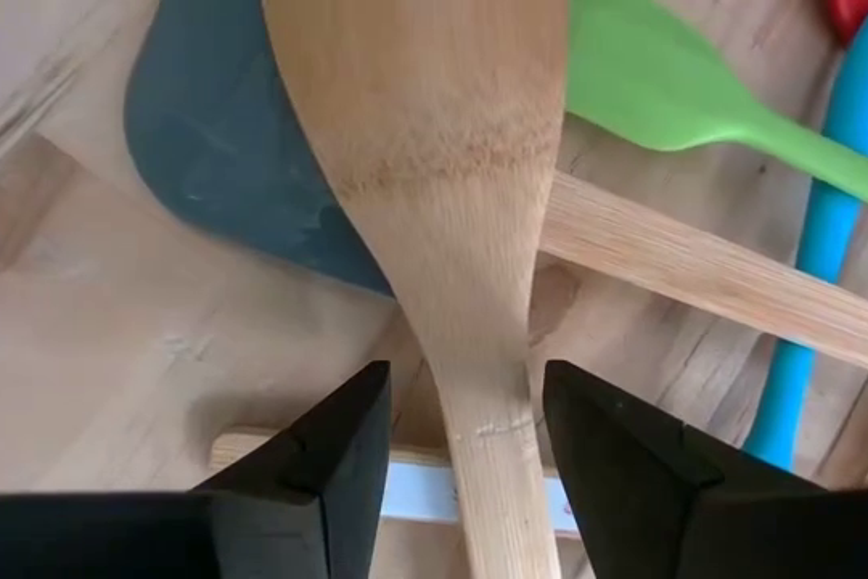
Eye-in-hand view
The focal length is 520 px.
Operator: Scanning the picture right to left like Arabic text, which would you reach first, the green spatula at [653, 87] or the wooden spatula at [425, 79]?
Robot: The green spatula
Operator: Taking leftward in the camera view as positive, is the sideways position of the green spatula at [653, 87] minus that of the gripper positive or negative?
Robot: Negative
